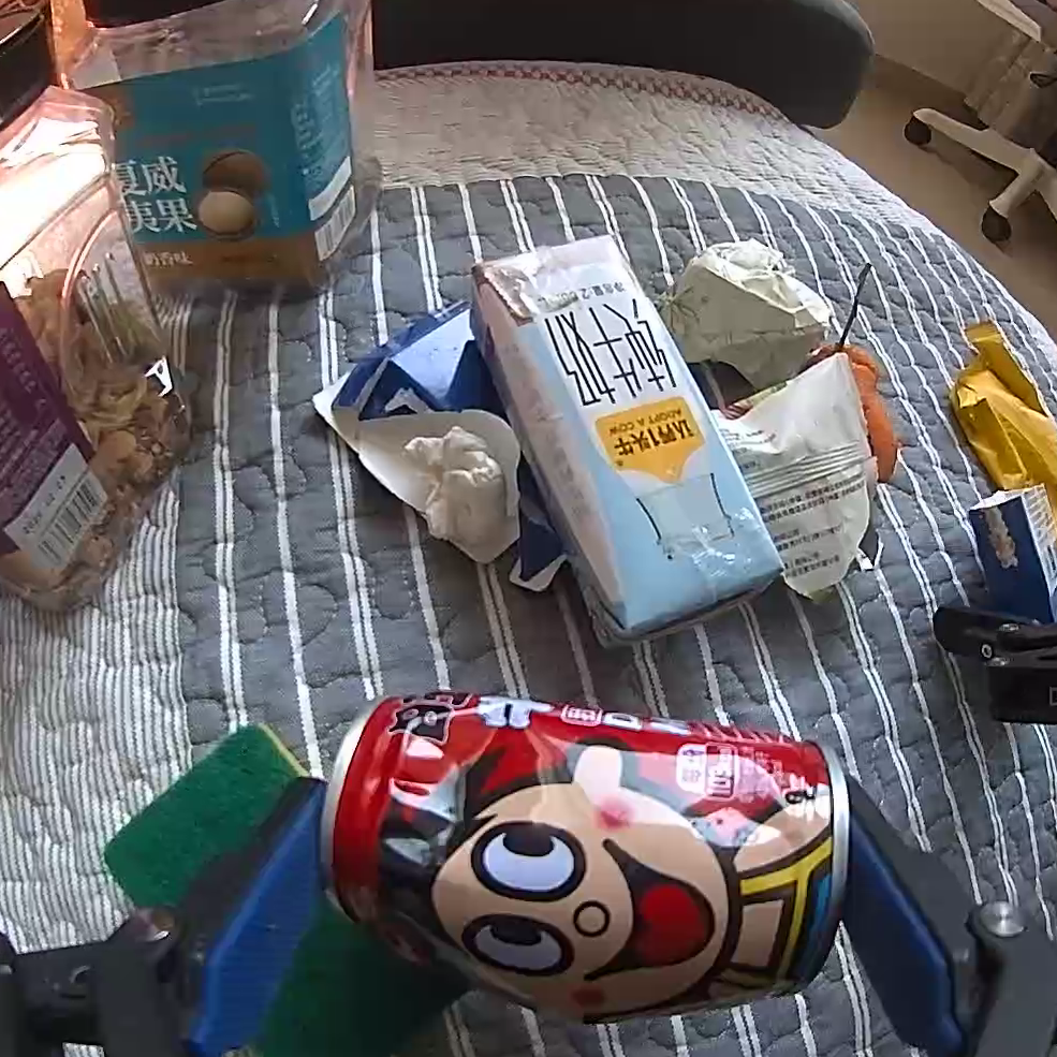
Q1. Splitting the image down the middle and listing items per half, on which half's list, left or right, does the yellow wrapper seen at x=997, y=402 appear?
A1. Right.

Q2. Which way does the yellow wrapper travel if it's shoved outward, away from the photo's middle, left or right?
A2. Right.

